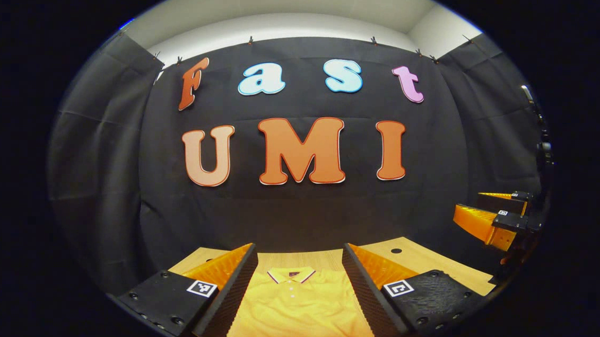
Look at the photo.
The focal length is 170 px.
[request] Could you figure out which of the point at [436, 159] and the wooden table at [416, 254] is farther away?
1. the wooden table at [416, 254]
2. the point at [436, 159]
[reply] 2. the point at [436, 159]
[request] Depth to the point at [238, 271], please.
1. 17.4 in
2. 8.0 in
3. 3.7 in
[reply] 3. 3.7 in
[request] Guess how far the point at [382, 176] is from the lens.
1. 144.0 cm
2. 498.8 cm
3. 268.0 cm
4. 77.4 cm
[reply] 4. 77.4 cm
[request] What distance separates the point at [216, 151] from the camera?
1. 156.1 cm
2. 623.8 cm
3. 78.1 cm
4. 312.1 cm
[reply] 3. 78.1 cm
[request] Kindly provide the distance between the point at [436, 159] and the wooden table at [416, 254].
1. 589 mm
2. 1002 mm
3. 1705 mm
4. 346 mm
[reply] 1. 589 mm
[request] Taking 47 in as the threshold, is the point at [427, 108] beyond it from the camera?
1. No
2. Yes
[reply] 1. No
